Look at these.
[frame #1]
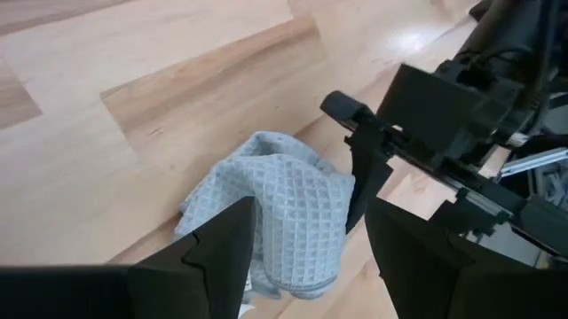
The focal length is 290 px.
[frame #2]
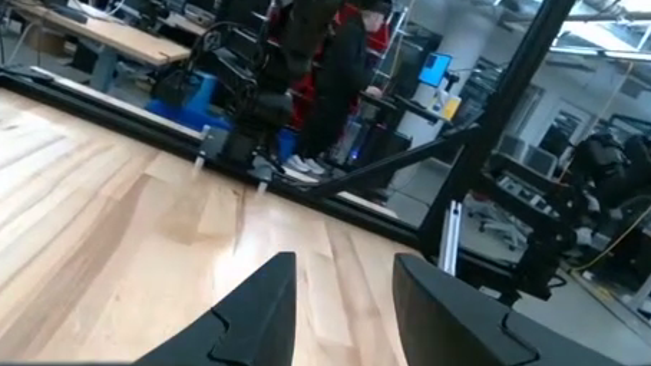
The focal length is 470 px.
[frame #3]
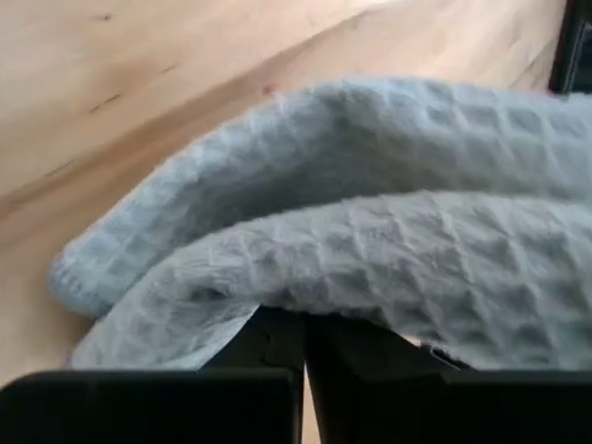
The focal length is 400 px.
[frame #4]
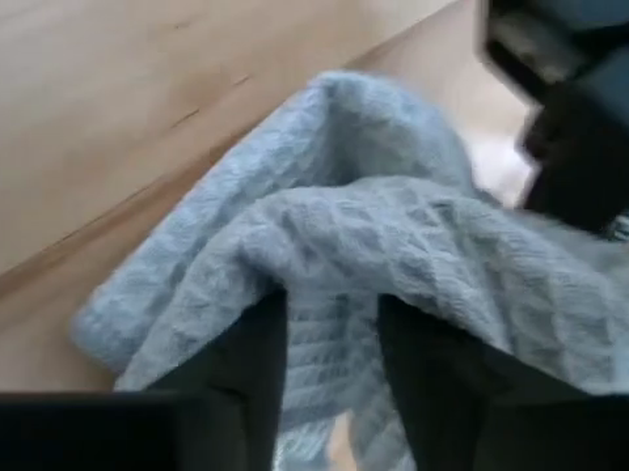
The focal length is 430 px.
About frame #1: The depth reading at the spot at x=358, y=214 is 208 millimeters.
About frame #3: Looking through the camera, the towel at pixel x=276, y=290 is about 82 millimeters away.
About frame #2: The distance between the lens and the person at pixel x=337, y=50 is 3423 millimeters.
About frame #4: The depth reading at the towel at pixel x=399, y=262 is 82 millimeters.
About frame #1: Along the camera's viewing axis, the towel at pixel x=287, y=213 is 170 millimeters out.
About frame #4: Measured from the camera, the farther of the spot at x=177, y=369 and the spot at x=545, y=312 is the spot at x=545, y=312.
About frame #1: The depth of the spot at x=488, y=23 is 174 millimeters.
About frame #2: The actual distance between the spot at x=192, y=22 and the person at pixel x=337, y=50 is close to 1035 millimeters.
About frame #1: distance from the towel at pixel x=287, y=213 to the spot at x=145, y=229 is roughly 100 millimeters
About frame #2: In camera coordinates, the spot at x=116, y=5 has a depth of 2412 millimeters.
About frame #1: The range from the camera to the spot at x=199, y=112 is 211 millimeters.
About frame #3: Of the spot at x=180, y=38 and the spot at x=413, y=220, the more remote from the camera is the spot at x=180, y=38.
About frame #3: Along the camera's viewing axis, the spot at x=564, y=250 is 82 millimeters out.
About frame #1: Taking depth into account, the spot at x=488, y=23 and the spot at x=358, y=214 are 147 millimeters apart.
